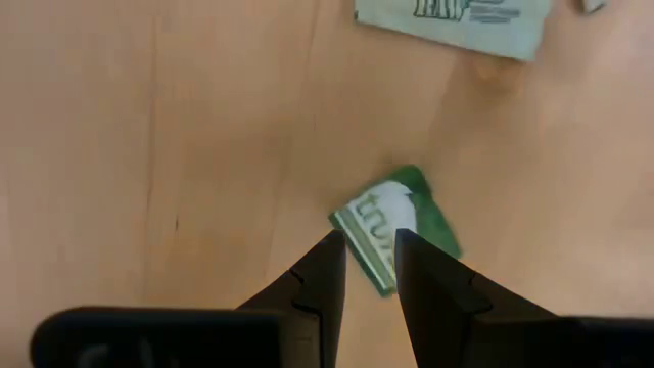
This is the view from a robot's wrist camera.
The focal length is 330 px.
[INFO] further back: the spot at pixel column 370, row 313 or the spot at pixel column 172, row 162: spot at pixel column 370, row 313
[INFO] distance from the spot at pixel column 560, row 163 to the spot at pixel column 258, row 236 (cm): 12.0
[INFO] depth of the spot at pixel column 258, row 236 (cm): 12.9
[INFO] distance from camera to the spot at pixel column 636, row 219 (cm): 13.7
